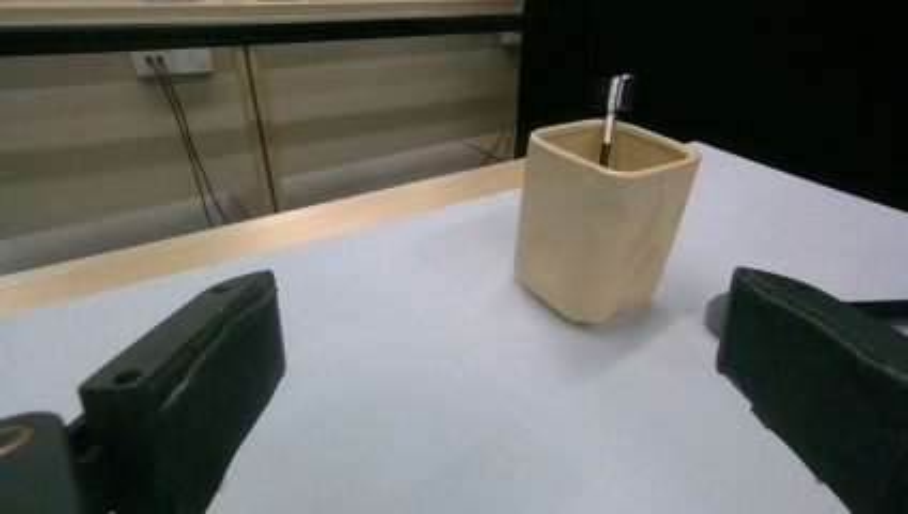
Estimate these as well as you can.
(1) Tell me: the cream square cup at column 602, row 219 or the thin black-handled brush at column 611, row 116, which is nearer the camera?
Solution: Going with the cream square cup.
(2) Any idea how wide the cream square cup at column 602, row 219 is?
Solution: Approximately 0.097 metres.
